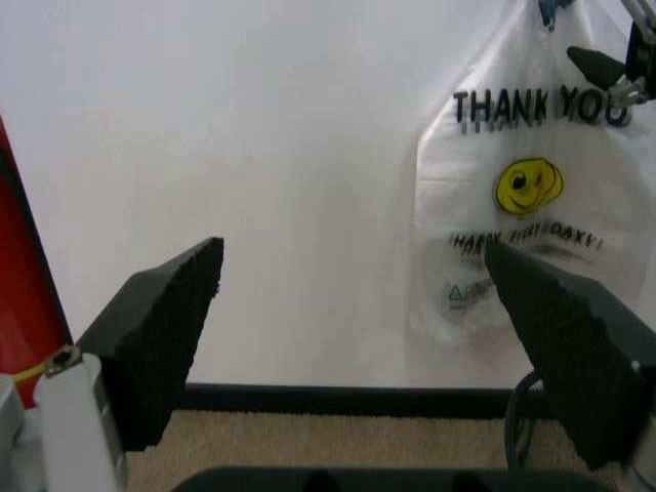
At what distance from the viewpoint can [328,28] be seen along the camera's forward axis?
444 millimetres

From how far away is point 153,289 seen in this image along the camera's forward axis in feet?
0.282

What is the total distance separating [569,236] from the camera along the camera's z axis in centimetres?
47.2

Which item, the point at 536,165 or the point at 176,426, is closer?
the point at 536,165

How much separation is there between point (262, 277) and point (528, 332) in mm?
489

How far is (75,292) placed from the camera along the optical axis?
1.962ft

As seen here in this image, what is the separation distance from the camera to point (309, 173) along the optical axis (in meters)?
0.502

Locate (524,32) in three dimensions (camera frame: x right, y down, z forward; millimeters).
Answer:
(246, -200, 410)

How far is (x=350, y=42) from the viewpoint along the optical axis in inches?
17.59

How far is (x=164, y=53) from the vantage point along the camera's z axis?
46.6 centimetres

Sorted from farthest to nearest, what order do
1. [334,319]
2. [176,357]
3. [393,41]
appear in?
[334,319] → [393,41] → [176,357]

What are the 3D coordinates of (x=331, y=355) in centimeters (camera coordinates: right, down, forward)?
(1.0, 14.1, 57.9)

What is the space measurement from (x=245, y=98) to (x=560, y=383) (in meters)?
0.467

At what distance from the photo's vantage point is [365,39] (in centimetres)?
44.5

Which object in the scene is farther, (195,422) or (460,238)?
(195,422)

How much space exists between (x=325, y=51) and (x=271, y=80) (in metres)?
0.081

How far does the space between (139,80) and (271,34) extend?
7.88 inches

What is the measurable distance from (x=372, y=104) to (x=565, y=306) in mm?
415

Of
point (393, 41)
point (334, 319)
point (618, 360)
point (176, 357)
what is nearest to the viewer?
point (618, 360)

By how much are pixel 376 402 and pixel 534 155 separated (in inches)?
14.61

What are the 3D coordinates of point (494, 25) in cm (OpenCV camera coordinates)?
(21.8, -21.5, 42.9)

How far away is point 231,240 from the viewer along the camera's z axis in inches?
21.40

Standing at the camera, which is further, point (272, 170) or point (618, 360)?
point (272, 170)
